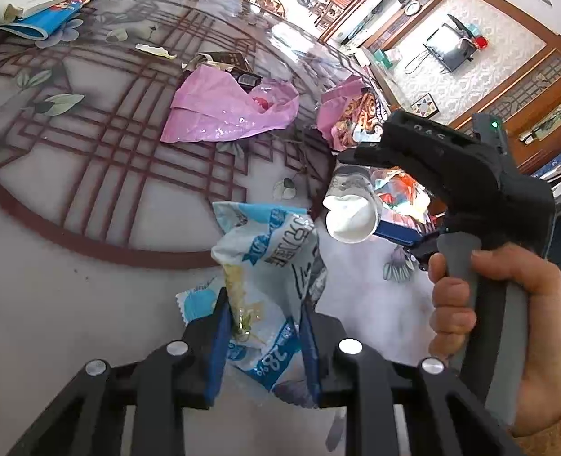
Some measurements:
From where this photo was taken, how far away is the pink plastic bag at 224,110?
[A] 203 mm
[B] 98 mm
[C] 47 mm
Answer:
A
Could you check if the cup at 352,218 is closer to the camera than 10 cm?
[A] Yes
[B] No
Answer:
B
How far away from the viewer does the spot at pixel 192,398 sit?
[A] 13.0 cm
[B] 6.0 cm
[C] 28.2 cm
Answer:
B
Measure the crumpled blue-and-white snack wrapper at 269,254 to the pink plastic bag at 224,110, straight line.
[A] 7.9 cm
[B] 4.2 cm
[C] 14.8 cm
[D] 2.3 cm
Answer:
C
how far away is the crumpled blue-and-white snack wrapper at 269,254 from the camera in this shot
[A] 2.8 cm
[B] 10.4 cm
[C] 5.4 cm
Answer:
B
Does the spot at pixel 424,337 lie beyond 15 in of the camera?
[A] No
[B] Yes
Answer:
A
